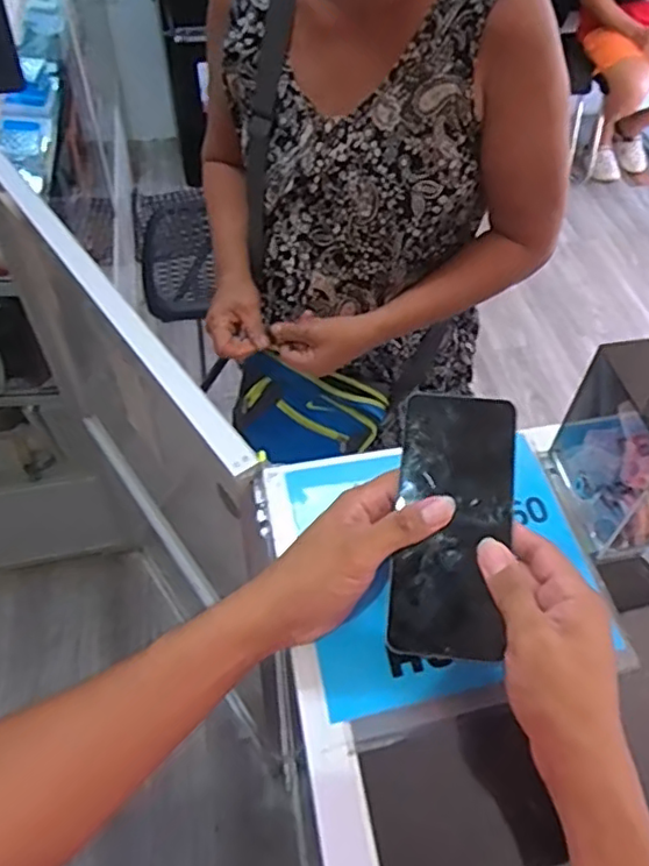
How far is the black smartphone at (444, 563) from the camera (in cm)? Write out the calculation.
Edges: (458, 394), (442, 661)
Physical span across the view ~ 17.5 cm
Span in pixels = sqrt((458 - 442)**2 + (661 - 394)**2) = 267 px
Focal length ~ 670 px
Depth = focal length * physical span / span in pixels = 670 * 17.5 / 267 = 43.9 cm
